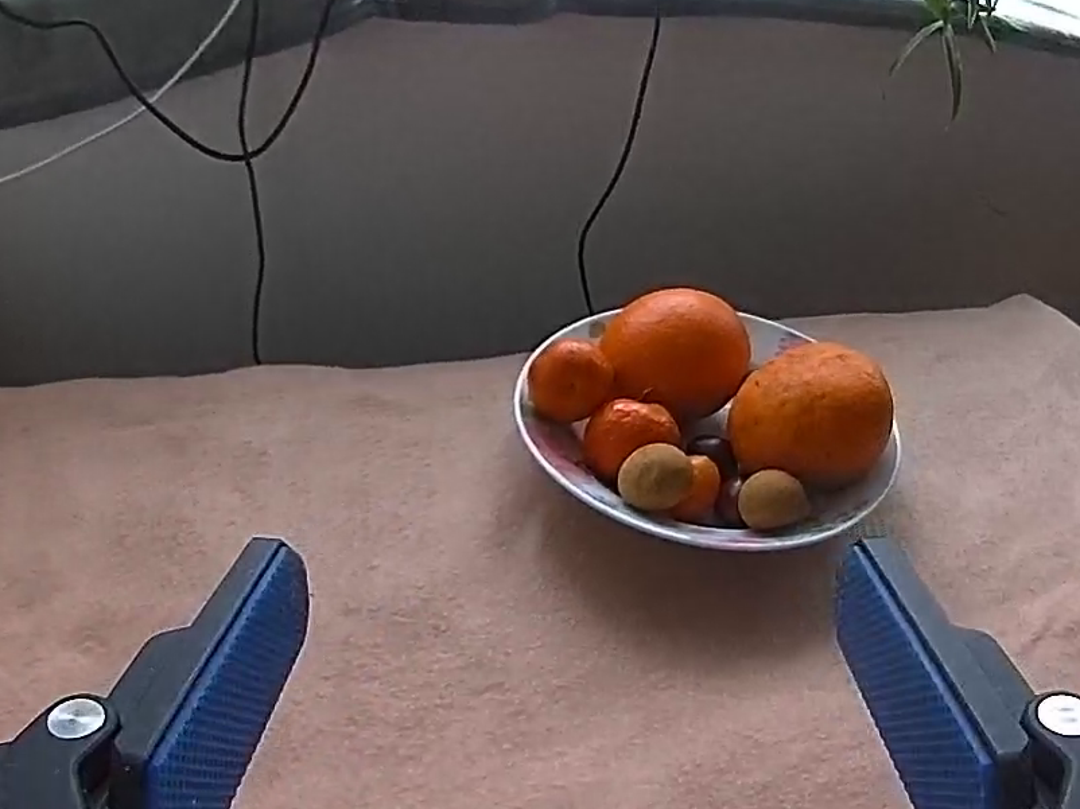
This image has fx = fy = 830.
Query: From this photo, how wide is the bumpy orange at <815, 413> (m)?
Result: Roughly 0.068 metres.
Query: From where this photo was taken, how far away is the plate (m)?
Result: Looks like 0.350 metres.
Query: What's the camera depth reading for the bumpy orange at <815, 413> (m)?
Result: 0.321 metres or so.
